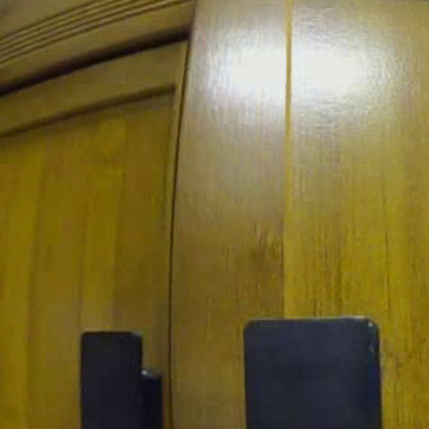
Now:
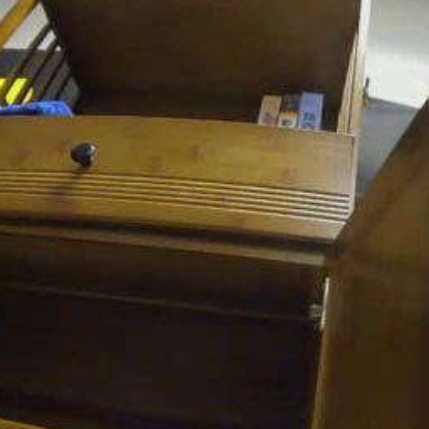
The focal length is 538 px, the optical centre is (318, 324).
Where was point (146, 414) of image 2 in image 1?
hidden
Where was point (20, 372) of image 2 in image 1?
hidden
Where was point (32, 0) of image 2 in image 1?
out of view
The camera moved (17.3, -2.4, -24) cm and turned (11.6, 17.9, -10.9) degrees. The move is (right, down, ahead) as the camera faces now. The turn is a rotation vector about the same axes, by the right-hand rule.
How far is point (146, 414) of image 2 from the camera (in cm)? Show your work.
In image 1: hidden, so can't triangulate
Estimated depth ≈ 83.4 cm
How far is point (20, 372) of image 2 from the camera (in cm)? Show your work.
In image 1: hidden, so can't triangulate
Estimated depth ≈ 81.9 cm
